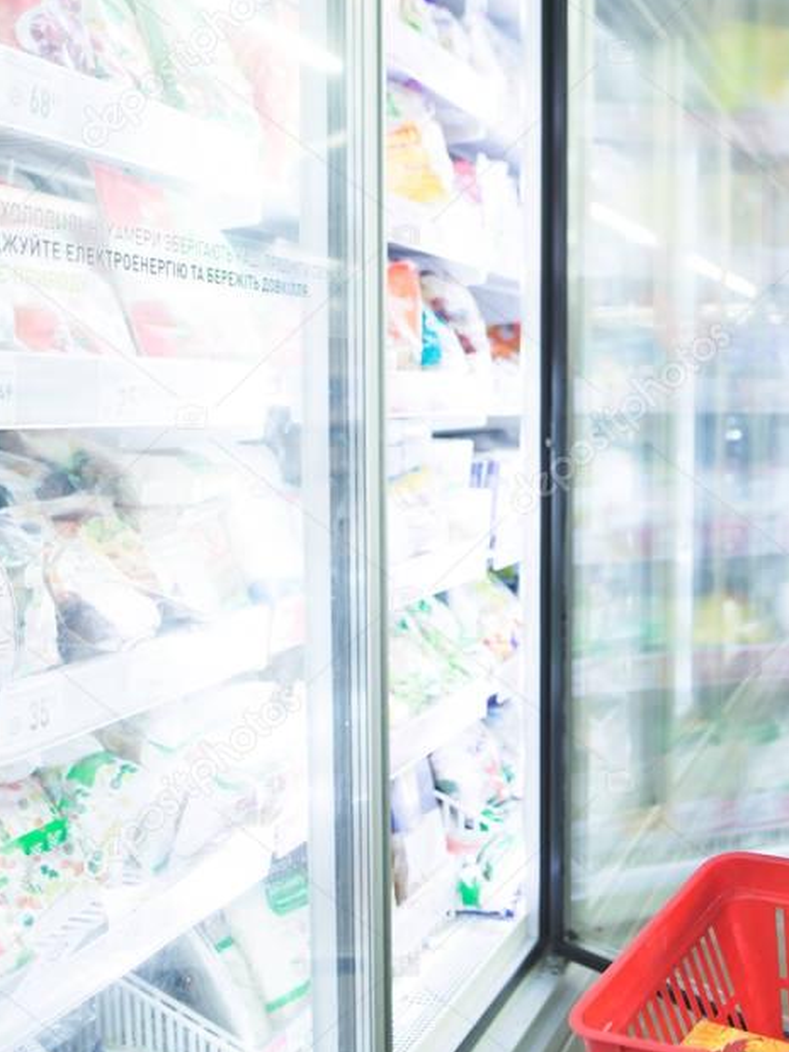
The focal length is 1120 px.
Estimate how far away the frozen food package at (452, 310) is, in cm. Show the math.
Endpoints: (424, 270), (492, 358)
True size ≈ 25.1 cm
Apparent size = sqrt((492 - 424)^2 + (358 - 270)^2) = 111 px
Distance from the camera = focal length * true size / apparent size = 1120 * 25.1 / 111 = 253.3 cm
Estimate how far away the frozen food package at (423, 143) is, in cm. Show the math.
Endpoints: (418, 92), (418, 204)
True size ≈ 22.7 cm
Apparent size = 204 - 92 = 112 px
Distance from the camera = focal length * true size / apparent size = 1120 * 22.7 / 112 = 227.0 cm
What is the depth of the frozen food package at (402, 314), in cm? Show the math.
Endpoints: (404, 259), (404, 368)
True size ≈ 21.7 cm
Apparent size = 368 - 259 = 109 px
Distance from the camera = focal length * true size / apparent size = 1120 * 21.7 / 109 = 223.0 cm
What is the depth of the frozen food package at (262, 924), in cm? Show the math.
Endpoints: (276, 858), (281, 1020)
True size ≈ 25.5 cm
Apparent size = sqrt((281 - 276)^2 + (1020 - 858)^2) = 162 px
Distance from the camera = focal length * true size / apparent size = 1120 * 25.5 / 162 = 176.3 cm
